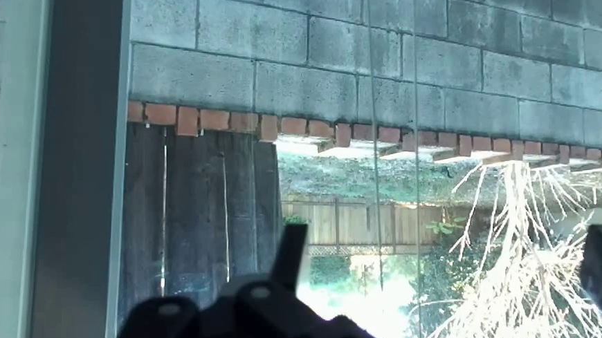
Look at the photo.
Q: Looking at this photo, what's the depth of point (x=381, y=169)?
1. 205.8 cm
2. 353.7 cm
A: 1
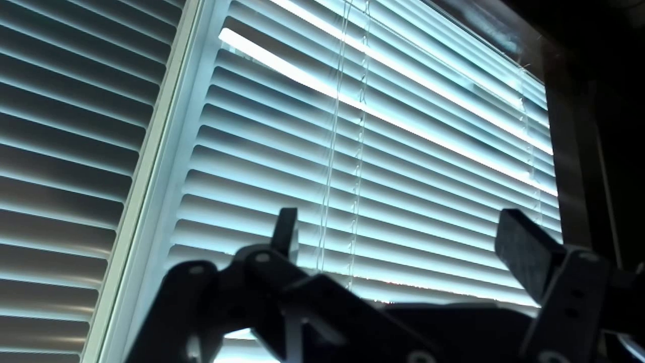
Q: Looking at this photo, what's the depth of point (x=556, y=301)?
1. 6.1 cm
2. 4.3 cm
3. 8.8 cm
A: 3
